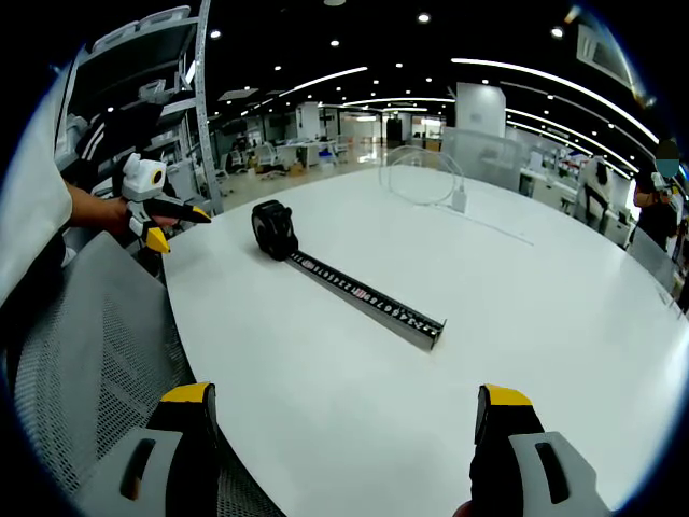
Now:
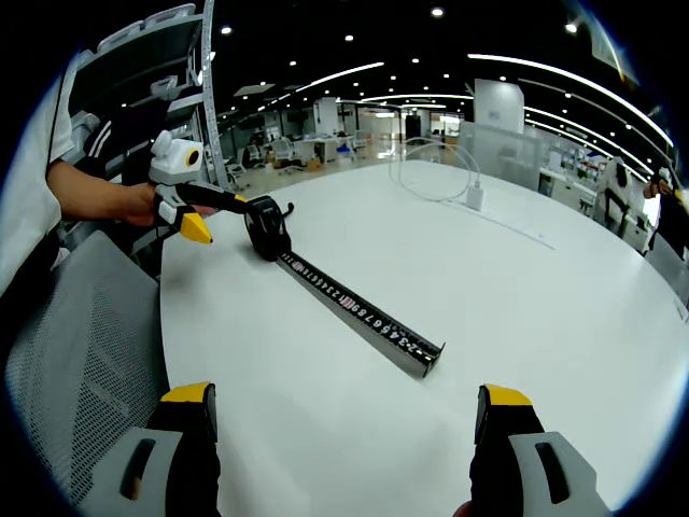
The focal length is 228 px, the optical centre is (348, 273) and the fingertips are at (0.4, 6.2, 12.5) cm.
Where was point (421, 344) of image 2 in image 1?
[426, 322]
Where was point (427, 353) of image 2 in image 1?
[433, 328]
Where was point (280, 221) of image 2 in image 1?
[289, 223]
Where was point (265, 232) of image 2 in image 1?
[275, 233]
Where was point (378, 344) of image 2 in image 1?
[389, 325]
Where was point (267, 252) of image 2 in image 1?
[277, 252]
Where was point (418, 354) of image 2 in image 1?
[424, 330]
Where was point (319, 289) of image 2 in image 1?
[331, 283]
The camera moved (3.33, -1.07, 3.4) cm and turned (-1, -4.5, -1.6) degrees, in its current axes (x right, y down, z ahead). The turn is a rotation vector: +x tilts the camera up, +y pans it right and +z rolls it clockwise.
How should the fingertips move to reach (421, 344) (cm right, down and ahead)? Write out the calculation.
In image 1: (426, 322)
Lens distortion: small
Without the rotation = (426, 322) rotated by (1, 4.5, 1.6) degrees = (445, 322)
Disparity in x = 445 − 421 = 24 px
Pixels from centre = 445 − 348 = 97 px
Depth = (focal length × move right − pixels from centre × move ahead) ÷ disparity = (228 × 3.33 − 97 × 3.4) ÷ 24 = (759.24 − 329.8) ÷ 24 = 429.44 ÷ 24 = 17.9 cm
Right of the camera ≈ 6.2 cm
Down from the camera ≈ 6.0 cm
Offset = (right, down, depth) − fingertips = (6.2, 6.0, 17.9) − (0.4, 6.2, 12.5) = (5.8, -0.2, 5.4) cm
Between the fingers? no
